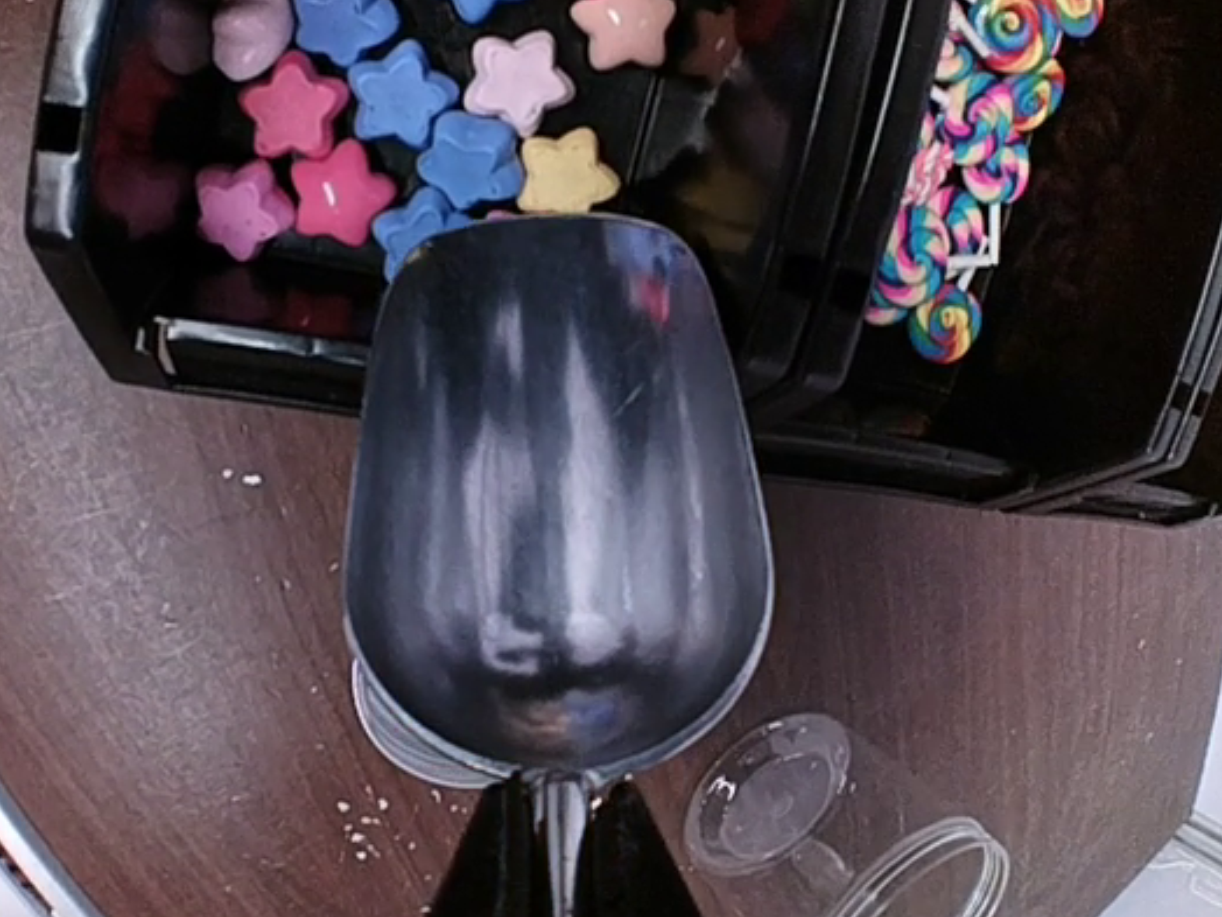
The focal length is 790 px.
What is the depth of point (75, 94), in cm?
9.1
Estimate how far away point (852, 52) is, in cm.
10.9
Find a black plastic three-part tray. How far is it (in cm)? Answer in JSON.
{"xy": [1115, 390], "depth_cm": 16.9}
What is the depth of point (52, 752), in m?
0.20
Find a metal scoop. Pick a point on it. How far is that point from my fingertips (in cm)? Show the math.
Where the fingertips would meet: at (563, 814), depth ~ 9.2 cm
Metal scoop: at (563, 558), depth ~ 9.6 cm
Forward = object depth - fingertip depth = 9.6 - 9.2 = 0.4 cm
Right of the fingertips ~ 0.0 cm
Down from the fingertips ~ -3.4 cm
Distance = sqrt(forward**2 + right**2 + down**2) = sqrt(0.4**2 + 0.0**2 + (-3.4)**2) = 3.4 cm
